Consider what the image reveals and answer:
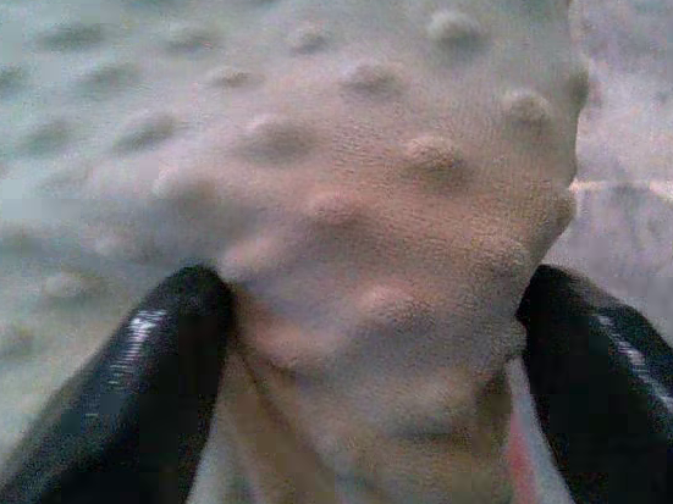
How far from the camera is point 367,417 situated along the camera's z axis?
84 millimetres

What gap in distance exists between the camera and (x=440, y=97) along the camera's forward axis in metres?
0.089

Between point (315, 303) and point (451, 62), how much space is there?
0.056 meters

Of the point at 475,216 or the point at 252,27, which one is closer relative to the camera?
the point at 475,216

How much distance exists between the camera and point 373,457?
0.087 metres

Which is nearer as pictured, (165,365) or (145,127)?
(165,365)

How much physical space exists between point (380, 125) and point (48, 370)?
0.080 m

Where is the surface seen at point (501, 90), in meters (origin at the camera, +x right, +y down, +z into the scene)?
(0.030, -0.029, 0.090)

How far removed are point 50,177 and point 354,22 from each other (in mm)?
73

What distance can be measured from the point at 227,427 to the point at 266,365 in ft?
0.056

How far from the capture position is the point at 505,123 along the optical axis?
0.087 m

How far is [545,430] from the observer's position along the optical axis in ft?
0.280

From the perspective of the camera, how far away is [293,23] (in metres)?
0.108

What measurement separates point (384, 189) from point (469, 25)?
0.045 metres

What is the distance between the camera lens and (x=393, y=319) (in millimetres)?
77

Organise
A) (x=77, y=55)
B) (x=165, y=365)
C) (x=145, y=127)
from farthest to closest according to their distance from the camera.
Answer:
1. (x=77, y=55)
2. (x=145, y=127)
3. (x=165, y=365)

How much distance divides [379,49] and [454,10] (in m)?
0.018

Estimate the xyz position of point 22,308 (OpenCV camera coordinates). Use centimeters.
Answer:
(-6.8, 1.2, 10.7)

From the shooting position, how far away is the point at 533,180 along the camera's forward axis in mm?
85

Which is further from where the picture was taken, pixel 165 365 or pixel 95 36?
pixel 95 36

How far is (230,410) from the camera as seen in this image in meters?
0.095

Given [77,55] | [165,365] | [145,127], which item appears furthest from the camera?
[77,55]

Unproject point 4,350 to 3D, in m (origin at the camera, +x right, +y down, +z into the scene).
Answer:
(-0.071, 0.021, 0.105)
